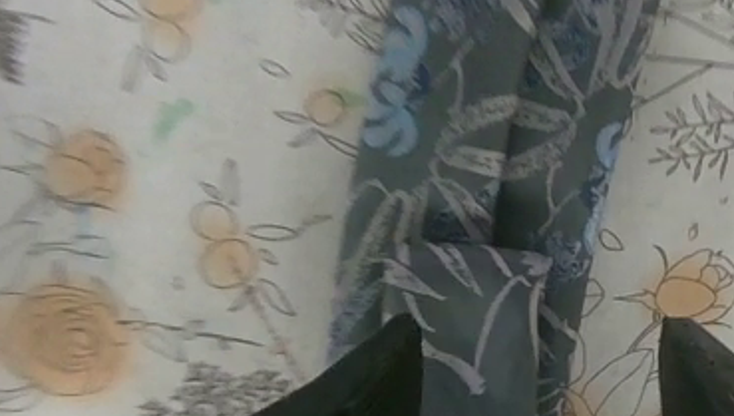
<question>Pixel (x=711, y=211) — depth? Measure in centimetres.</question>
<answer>About 17.9 cm.</answer>
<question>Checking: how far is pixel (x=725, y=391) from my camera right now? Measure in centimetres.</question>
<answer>Pixel (x=725, y=391) sits about 9.9 cm away.</answer>
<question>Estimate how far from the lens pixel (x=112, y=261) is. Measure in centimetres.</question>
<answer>It's about 21.2 cm away.</answer>
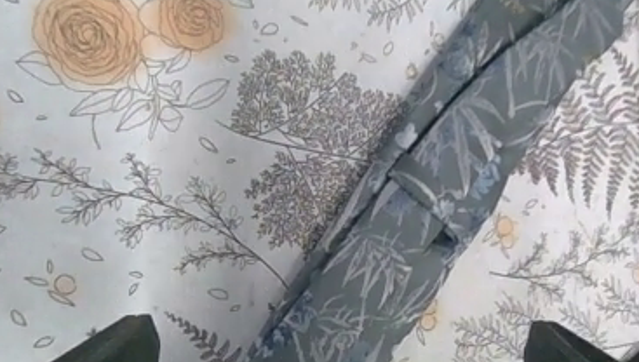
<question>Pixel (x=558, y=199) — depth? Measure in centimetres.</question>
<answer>About 39.3 cm.</answer>
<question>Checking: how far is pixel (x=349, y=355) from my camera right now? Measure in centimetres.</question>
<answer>Pixel (x=349, y=355) sits about 31.0 cm away.</answer>
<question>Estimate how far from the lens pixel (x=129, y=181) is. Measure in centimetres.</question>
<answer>It's about 28.6 cm away.</answer>
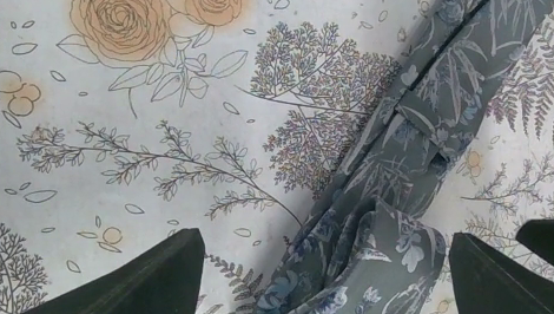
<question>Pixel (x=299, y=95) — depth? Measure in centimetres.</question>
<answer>About 25.6 cm.</answer>
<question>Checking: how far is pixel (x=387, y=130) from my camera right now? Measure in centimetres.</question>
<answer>Pixel (x=387, y=130) sits about 26.7 cm away.</answer>
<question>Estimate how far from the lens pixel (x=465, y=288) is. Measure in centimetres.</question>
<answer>It's about 12.8 cm away.</answer>
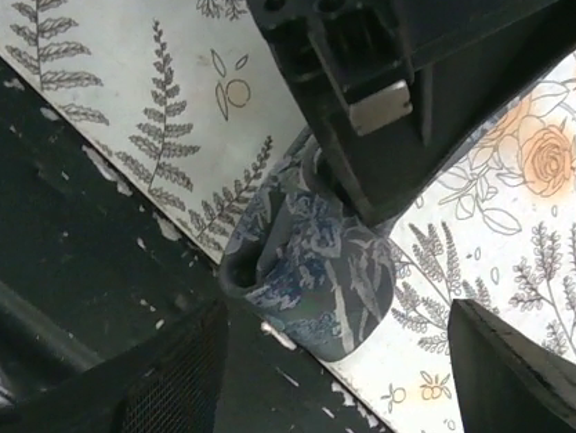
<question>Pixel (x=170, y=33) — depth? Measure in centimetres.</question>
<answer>About 16.3 cm.</answer>
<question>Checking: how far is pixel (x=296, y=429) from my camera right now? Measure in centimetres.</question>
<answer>Pixel (x=296, y=429) sits about 19.6 cm away.</answer>
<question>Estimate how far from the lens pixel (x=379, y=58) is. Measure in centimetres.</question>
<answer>It's about 8.1 cm away.</answer>
